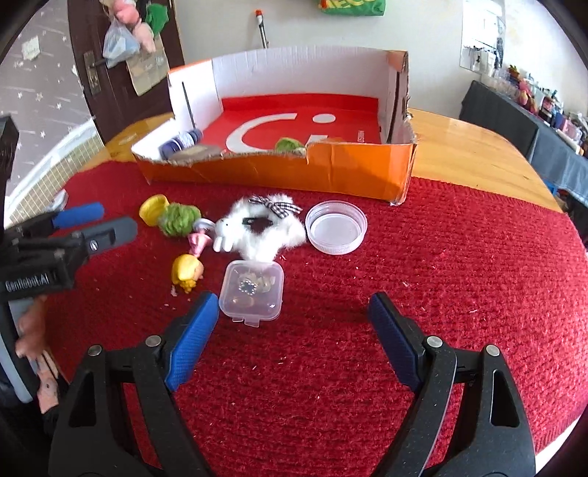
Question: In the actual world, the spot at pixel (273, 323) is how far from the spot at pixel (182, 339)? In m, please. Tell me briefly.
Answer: It comes to 0.050 m.

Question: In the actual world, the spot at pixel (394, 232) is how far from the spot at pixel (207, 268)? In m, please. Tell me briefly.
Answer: It comes to 0.125 m.

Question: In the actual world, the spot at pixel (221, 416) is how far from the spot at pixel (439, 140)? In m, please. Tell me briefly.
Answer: It comes to 0.357 m.

